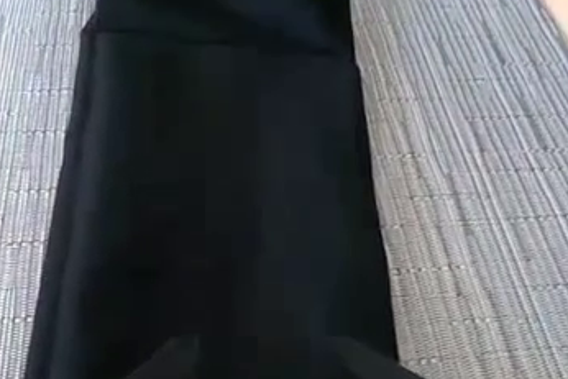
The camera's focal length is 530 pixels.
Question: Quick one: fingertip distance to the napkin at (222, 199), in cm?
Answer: Distance from the claw tips to the napkin at (222, 199) is estimated at 10.5 cm.

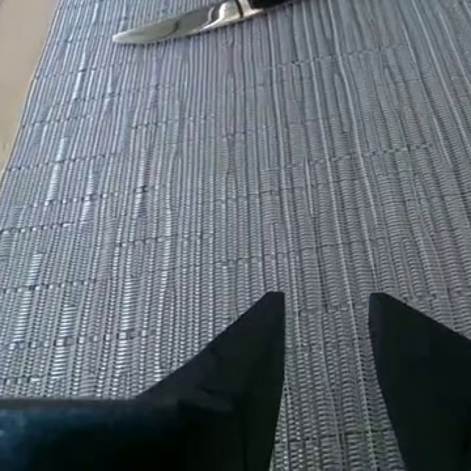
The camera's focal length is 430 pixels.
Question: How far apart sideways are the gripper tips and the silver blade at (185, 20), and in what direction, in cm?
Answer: I need to move sideways to line up with the silver blade at (185, 20), and the move is 5.9 cm left.

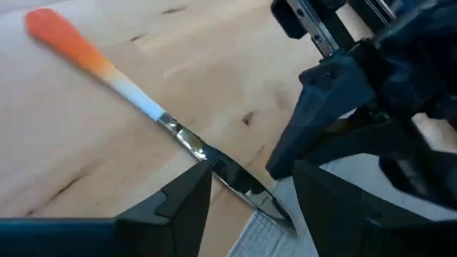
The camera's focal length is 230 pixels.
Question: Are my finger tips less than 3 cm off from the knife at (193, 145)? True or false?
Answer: false

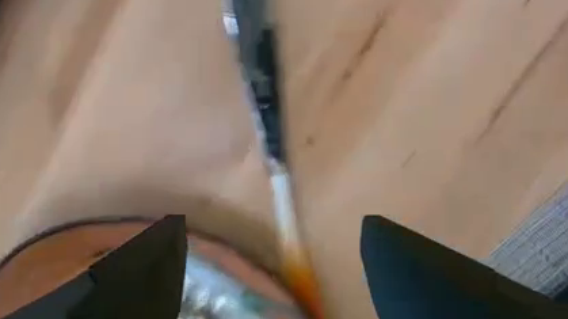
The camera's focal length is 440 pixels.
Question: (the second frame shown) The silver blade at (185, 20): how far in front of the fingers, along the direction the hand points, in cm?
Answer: The approach depth from the fingertips to the silver blade at (185, 20) is about 12.7 cm.

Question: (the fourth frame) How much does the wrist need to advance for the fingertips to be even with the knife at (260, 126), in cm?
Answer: Moving straight along its axis, the tool tip reaches the level of the knife at (260, 126) after 10.4 cm.

